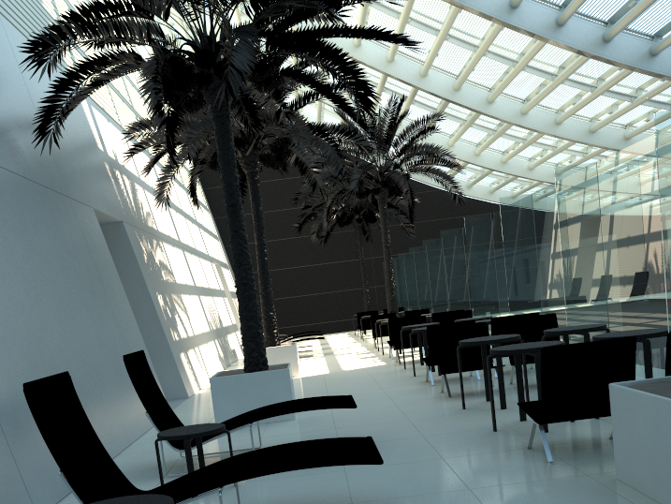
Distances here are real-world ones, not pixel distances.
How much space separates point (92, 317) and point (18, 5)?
5440 millimetres

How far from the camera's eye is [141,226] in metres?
16.2

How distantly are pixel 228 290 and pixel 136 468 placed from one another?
22.4 metres

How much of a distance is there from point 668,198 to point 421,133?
15945 mm

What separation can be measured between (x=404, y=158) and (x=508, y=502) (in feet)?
65.9

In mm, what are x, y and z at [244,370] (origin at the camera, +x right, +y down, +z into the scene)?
(-1185, 1533, 10550)

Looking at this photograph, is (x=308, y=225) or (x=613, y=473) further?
(x=308, y=225)

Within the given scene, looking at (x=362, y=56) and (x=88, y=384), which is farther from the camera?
(x=362, y=56)

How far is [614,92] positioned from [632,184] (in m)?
11.8

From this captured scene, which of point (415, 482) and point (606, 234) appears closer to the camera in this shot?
point (415, 482)

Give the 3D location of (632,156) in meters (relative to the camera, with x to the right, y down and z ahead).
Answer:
(3.16, -0.97, 9.17)

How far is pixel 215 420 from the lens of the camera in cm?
991

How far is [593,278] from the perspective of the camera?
10.2 meters

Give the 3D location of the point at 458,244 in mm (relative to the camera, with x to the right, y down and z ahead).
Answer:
(2736, -141, 18706)

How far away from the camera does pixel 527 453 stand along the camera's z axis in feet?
21.1

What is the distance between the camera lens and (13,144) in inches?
377

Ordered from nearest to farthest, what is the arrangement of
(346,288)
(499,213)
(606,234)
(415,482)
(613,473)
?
1. (613,473)
2. (415,482)
3. (606,234)
4. (499,213)
5. (346,288)

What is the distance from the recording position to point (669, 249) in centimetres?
732

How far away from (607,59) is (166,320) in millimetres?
9901

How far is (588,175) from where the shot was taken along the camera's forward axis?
10.2m

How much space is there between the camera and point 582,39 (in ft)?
55.7

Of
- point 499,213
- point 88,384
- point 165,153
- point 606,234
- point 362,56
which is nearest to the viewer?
point 88,384

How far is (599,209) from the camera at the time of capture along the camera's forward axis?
10.2 metres
